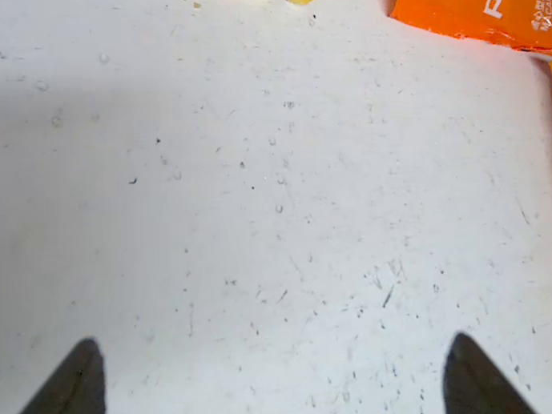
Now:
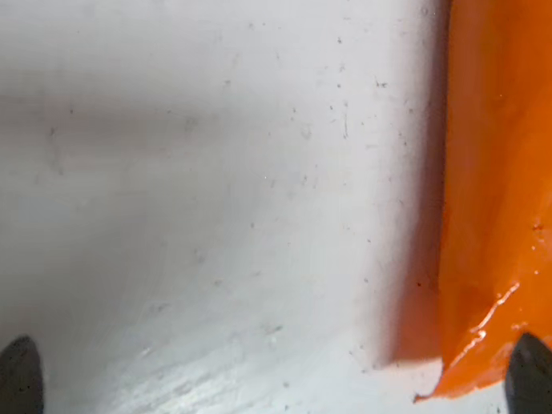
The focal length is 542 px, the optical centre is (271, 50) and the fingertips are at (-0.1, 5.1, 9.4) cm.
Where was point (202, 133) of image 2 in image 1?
[45, 348]
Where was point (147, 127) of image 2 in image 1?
out of view
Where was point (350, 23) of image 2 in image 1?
[198, 233]
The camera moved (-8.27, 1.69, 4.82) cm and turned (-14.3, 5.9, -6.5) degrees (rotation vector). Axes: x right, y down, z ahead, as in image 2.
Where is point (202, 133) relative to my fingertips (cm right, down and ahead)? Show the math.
In image 1: (45, 348)
Lens distortion: small
With the camera's turn undone = (45, 348) rotated by (14.3, -5.9, 6.5) degrees = (-23, 172)
Shift in x = -23 − 202 = -225 px
Pixels from centre = -23 − 271 = -294 px
Depth = (focal length × move right − pixels from centre × move ahead) / shift = (542 × (-8.27) − (-294) × 4.82) / (-225) = (-4482.34 − (-1417.08)) / (-225) = -3065.26 / (-225) = 13.6 cm
Right of the camera ≈ -1.7 cm
Down from the camera ≈ 1.9 cm
From the fingertips = (right, down, depth) − fingertips = (-1.7, 1.9, 13.6) − (-0.1, 5.1, 9.4) = (-1.6, -3.2, 4.2) cm
Between the fingers? no
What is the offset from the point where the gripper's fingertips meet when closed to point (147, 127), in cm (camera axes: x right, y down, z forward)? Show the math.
In image 1: out of view, so can't triangulate
Depth by eye ≈ 12.9 cm
Right of the camera = (x − centre x) × depth / focal length = (147 − 271) × 12.9 / 542 = -3.0 cm
Down from the camera = (y − centre y) × depth / focal length = (127 − 50) × 12.9 / 542 = 1.8 cm
From the fingertips = (right, down, depth) − fingertips = (-3.0, 1.8, 12.9) − (-0.1, 5.1, 9.4) = (-2.9, -3.3, 3.5) cm
Between the fingers? no
